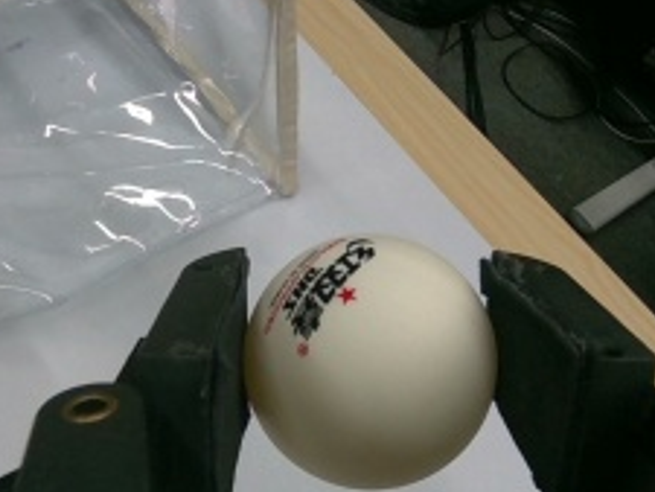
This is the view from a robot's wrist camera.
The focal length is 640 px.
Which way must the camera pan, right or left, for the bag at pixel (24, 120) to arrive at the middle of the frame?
left
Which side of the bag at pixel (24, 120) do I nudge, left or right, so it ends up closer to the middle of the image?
left
